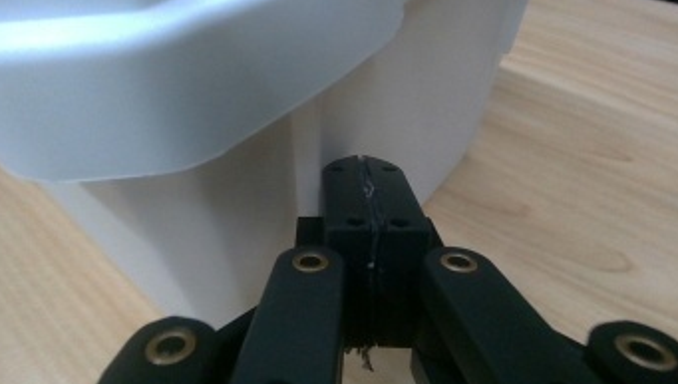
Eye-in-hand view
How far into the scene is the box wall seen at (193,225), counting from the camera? about 8.0 centimeters
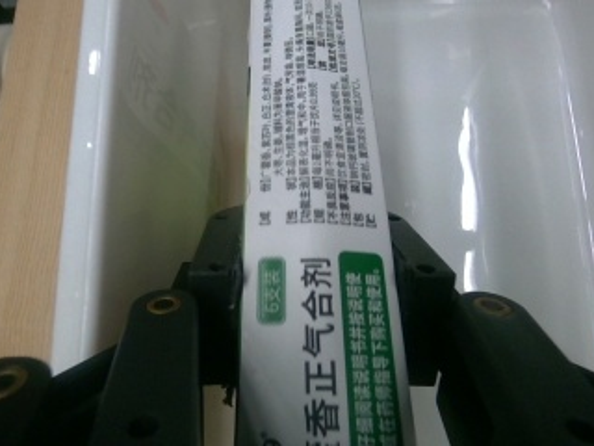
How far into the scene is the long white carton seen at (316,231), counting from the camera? about 7.8 centimeters
